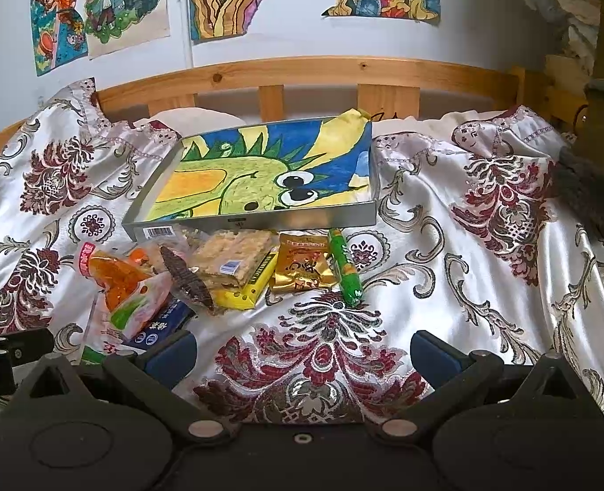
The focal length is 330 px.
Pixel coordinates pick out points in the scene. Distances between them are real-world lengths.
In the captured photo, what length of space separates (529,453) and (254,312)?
0.890 feet

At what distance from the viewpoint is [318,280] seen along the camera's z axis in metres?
0.312

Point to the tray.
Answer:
(299, 216)

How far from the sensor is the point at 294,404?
0.204 metres

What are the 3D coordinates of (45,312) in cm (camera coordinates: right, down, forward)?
(-30.0, 7.5, 29.5)

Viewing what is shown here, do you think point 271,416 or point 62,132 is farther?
point 62,132

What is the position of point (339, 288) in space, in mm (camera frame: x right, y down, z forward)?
(33, 37, 287)

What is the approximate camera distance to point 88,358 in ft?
0.693

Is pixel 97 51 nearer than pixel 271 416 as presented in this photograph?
No

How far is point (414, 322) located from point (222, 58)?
648 mm

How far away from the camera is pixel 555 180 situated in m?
0.253

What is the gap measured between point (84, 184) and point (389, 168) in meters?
0.511

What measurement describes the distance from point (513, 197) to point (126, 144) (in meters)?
0.620

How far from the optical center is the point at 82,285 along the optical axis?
34.0 centimetres

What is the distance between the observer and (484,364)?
78 mm

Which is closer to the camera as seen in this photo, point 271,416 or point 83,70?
point 271,416

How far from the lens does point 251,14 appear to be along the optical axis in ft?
1.822

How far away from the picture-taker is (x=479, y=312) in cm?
24.7
